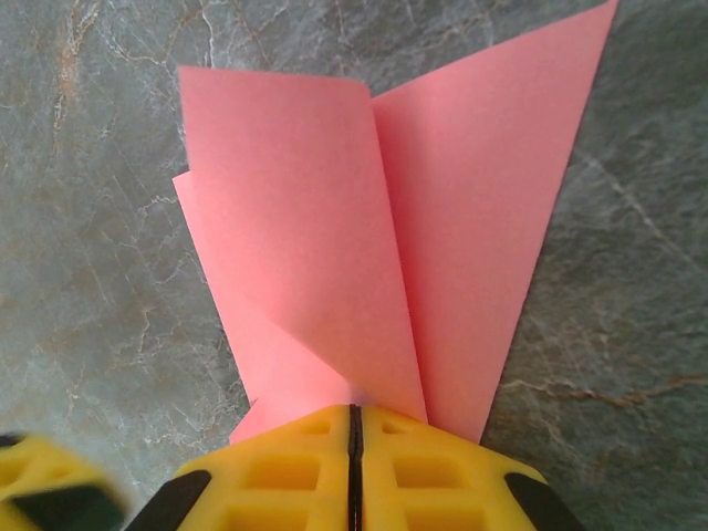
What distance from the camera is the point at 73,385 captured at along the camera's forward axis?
19.5 cm

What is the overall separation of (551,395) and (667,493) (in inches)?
0.78

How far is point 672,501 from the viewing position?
6.2 centimetres

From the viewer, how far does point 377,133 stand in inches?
2.80

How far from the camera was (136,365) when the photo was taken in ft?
0.494

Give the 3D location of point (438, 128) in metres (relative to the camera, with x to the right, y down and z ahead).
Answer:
(0.012, -0.020, 0.065)

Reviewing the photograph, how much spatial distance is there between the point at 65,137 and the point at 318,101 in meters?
0.100

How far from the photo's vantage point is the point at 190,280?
11.6 cm

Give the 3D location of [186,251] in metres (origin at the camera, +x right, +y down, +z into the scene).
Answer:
(-0.045, -0.003, 0.113)

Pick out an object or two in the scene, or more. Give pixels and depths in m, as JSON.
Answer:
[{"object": "paper", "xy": [333, 221], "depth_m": 0.082}]

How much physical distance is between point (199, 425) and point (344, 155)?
10.5 centimetres

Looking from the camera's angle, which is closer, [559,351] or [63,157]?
[559,351]

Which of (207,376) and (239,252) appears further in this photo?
(207,376)

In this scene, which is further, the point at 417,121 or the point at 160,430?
the point at 160,430

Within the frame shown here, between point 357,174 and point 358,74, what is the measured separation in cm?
1.6

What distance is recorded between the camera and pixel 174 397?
14.1cm

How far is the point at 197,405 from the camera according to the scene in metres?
0.134

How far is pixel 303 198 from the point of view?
0.085 metres
